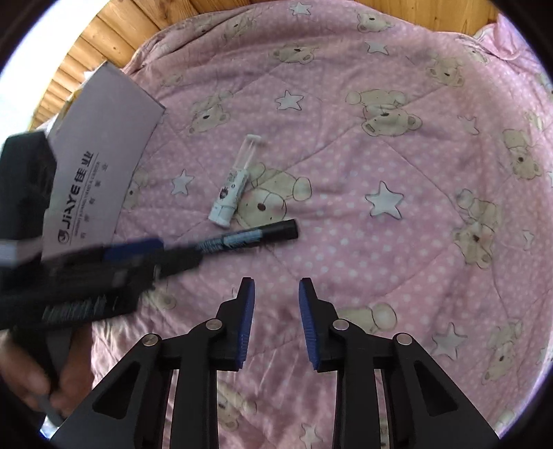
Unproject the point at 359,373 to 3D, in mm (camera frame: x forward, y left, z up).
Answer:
(51, -27, -45)

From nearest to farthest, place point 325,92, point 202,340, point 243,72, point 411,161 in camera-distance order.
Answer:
1. point 202,340
2. point 411,161
3. point 325,92
4. point 243,72

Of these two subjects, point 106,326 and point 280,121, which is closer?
point 280,121

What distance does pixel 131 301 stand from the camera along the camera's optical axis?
0.253 ft

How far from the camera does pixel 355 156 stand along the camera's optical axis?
0.146 meters

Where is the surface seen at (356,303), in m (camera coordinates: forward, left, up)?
(0.127, -0.055, -0.049)

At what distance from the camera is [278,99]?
17.7 centimetres

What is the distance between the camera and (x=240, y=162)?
17.4cm

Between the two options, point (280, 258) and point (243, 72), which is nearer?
point (280, 258)

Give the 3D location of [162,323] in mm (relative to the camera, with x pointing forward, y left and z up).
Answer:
(169, 106, -90)

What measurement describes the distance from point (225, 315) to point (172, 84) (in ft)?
1.018

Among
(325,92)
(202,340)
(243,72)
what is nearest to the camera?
(202,340)

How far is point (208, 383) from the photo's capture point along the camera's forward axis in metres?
0.050

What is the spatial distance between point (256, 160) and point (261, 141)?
0.019m

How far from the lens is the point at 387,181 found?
5.32 inches

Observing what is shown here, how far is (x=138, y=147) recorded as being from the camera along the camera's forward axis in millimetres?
219

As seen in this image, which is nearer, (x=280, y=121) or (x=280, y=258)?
(x=280, y=258)

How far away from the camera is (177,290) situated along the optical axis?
6.64 inches

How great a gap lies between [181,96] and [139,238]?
0.631 feet

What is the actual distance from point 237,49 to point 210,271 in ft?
0.933

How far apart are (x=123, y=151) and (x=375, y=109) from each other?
0.275 metres

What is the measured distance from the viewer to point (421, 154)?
0.424ft

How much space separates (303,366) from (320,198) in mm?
122
